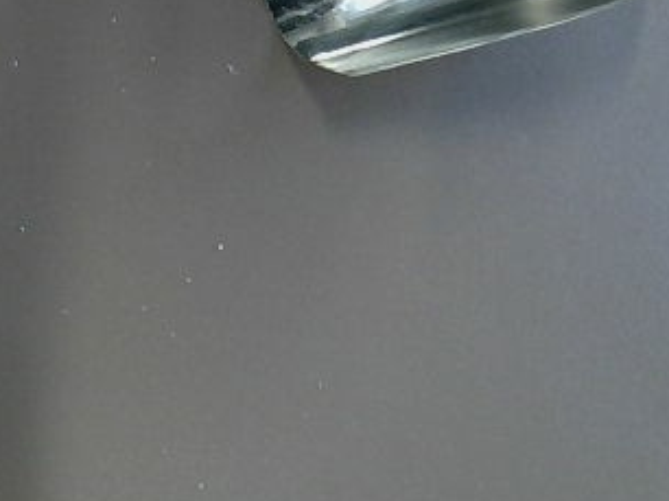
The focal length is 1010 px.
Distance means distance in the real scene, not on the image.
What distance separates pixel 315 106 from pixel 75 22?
89mm

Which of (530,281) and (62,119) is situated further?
(530,281)

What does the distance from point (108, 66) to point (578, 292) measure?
0.610 feet

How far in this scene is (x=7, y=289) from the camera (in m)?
0.348

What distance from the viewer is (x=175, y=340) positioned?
356mm

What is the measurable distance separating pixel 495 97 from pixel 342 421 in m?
0.128

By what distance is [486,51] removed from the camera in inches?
14.49

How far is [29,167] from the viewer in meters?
0.348

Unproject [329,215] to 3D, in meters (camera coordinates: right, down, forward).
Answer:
(-0.002, -0.012, 0.362)

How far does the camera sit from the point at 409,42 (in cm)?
35.1

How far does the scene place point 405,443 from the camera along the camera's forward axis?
368 millimetres

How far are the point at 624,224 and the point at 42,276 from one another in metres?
0.209

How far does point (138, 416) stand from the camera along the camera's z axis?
1.166ft

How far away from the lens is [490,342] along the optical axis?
371 mm

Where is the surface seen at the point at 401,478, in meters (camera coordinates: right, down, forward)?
(0.024, 0.083, 0.368)

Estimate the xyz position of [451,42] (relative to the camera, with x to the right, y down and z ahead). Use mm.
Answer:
(39, -70, 351)

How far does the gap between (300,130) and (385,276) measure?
0.060 m

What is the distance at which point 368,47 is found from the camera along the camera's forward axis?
0.352m

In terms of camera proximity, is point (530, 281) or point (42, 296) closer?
point (42, 296)

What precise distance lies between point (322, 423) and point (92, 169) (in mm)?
122
